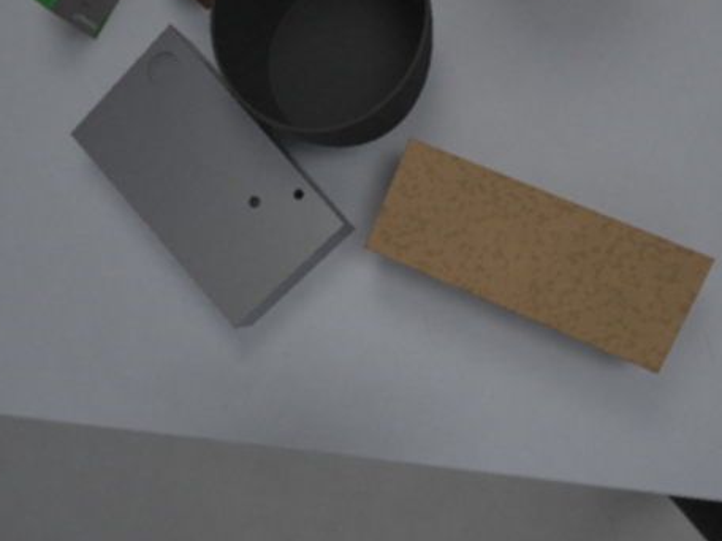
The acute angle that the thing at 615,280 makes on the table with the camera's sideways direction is 23 deg.
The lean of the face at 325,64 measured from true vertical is 90 deg.
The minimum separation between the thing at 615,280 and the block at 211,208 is 1.8 centimeters.
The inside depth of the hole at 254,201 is 1.0 centimeters.
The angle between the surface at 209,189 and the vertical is 90 deg.
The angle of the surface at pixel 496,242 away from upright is 90 deg.
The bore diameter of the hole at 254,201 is 0.7 centimeters.
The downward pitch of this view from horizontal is 78 deg.
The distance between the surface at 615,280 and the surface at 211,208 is 22.1 centimeters.
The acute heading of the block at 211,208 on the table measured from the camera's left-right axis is 48 deg.
